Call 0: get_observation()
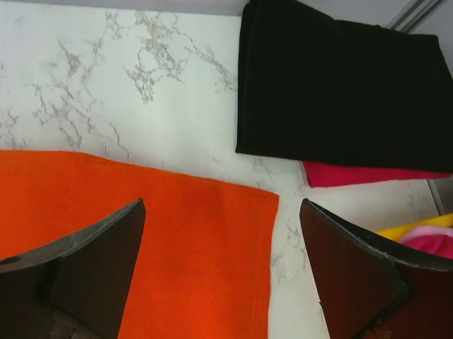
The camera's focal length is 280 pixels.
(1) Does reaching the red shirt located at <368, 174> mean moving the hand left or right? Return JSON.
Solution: {"answer": "right"}
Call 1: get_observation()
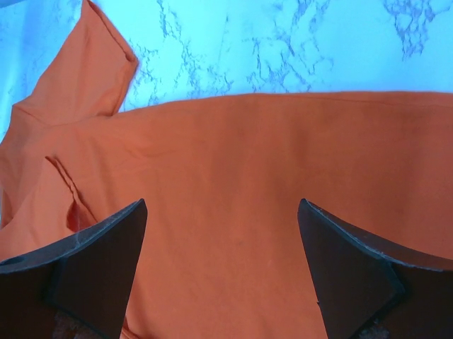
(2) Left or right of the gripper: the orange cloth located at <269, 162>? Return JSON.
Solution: {"answer": "right"}
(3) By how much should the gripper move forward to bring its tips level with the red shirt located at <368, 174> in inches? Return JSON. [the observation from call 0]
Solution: {"answer_in": 5.2}
